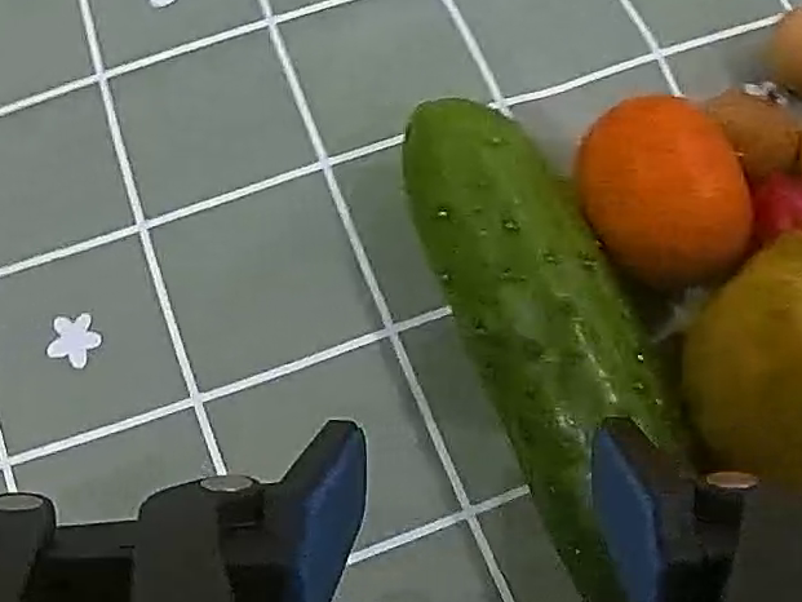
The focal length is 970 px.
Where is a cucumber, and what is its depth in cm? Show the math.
Location: (548, 327)
Edges: (506, 427), (653, 361)
Apparent size = sqrt((653 - 506)^2 + (427 - 361)^2) = 161 px
True size: about 3.4 cm
Distance = focal length * true size / apparent size = 970 * 3.4 / 161 = 20.5 cm
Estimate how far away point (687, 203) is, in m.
0.21
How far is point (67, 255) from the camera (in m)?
0.23
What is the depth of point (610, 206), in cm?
21.4
